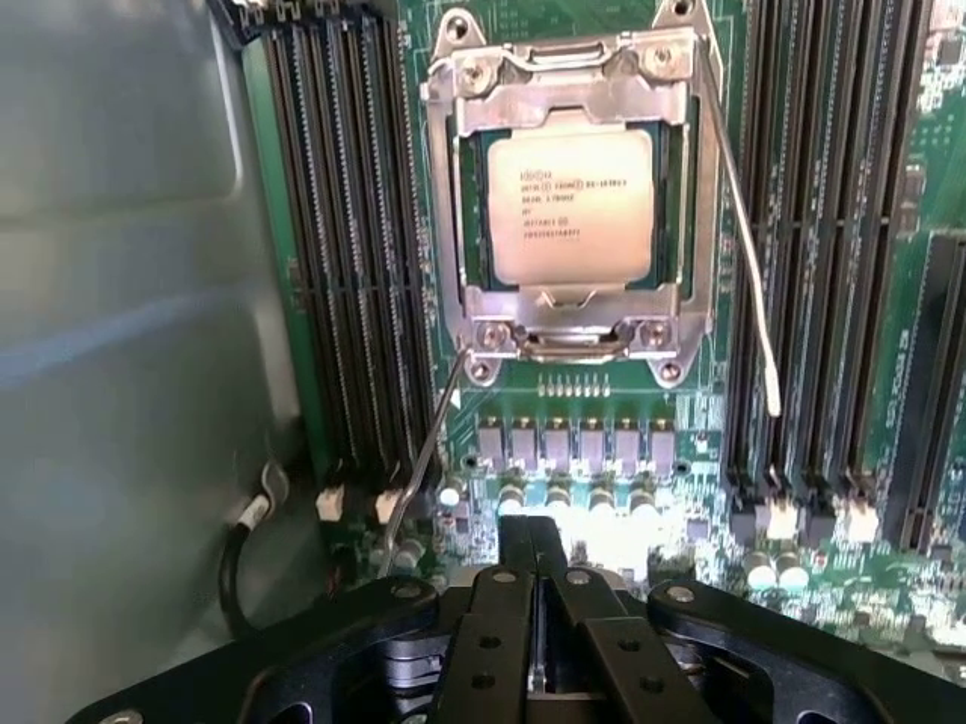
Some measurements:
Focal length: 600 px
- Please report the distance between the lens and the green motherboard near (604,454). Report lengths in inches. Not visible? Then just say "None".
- 7.1 inches
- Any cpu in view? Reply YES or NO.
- YES
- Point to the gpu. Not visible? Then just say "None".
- None
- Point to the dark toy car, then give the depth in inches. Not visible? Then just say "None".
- None
